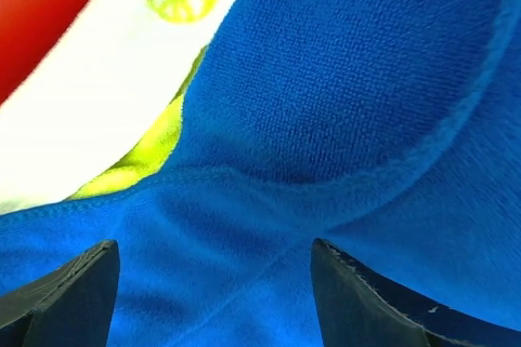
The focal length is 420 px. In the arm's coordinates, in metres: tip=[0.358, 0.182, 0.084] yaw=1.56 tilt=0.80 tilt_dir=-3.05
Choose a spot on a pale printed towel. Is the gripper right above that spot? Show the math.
Pale printed towel: pixel (76, 98)
Going straight down, the gripper lands at: (214, 247)
Error right in the picture ≈ -0.058 m
Error up in the picture ≈ 0.057 m
Picture right, in the arm's axes = (cos(yaw), sin(yaw)) = (cos(1.56), sin(1.56)) = (0.011, 1.000)
Picture up, in the arm's axes = (-sin(yaw), cos(yaw)) = (-1.000, 0.011)
Move = error right × picture right + error up × picture up = -0.058 × (0.011, 1.000) + 0.057 × (-1.000, 0.011) = (-0.058, -0.057) m
Target = tip + move = (0.358, 0.182) + (-0.058, -0.057) = (0.300, 0.125) m
Length of the move = √((-0.058)² + (-0.057)²) = 0.081 m
Lined up (within 0.02 m)? 0.081 ≥ 0.02, so no
